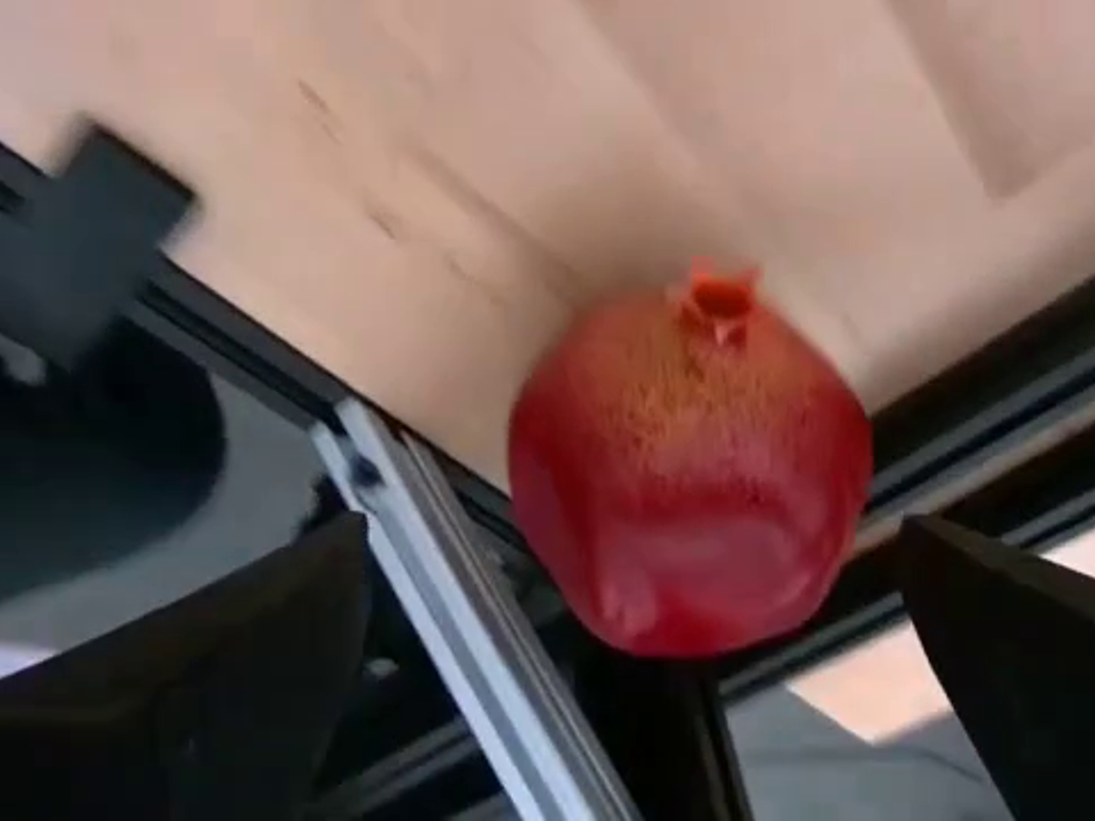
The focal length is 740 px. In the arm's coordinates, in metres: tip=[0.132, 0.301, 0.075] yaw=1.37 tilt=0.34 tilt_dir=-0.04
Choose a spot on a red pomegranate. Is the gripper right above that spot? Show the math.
Red pomegranate: pixel (694, 466)
Where the gripper would land: (602, 269)
Error right in the image ≈ 0.015 m
Error up in the image ≈ -0.017 m
Image right, in the arm's axes = (cos(yaw), sin(yaw)) = (cos(1.37), sin(1.37)) = (0.199, 0.980)
Image up, in the arm's axes = (-sin(yaw), cos(yaw)) = (-0.980, 0.199)
Move = error right · image right + error up · image up = 0.015 · (0.199, 0.980) + (-0.017) · (-0.980, 0.199) = (0.020, 0.011) m
Goal = tip + move = (0.132, 0.301) + (0.020, 0.011) = (0.152, 0.312) m
Length of the move = √(0.020² + 0.011²) = 0.023 m
Lined up (within 0.02 m)? 0.023 ≥ 0.02, so no
